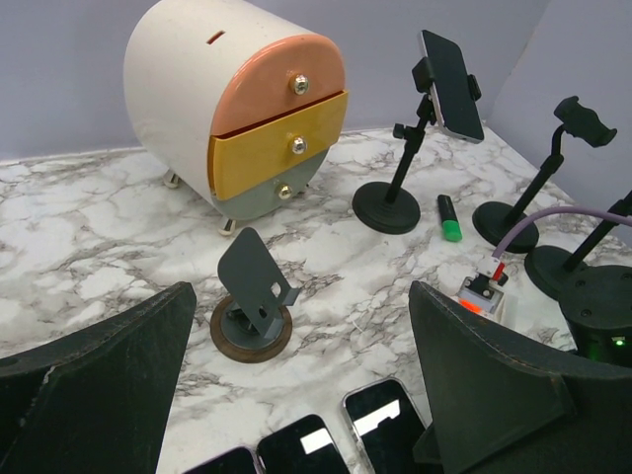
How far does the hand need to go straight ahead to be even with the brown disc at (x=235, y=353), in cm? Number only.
9.5

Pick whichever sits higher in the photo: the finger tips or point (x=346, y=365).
The finger tips

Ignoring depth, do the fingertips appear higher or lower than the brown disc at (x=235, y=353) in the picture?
Higher

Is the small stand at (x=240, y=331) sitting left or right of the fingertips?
left

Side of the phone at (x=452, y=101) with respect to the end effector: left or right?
right

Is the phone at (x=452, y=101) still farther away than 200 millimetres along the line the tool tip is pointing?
Yes

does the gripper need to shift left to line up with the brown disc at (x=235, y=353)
Yes

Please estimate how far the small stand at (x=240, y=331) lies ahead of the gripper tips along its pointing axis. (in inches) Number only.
4.7

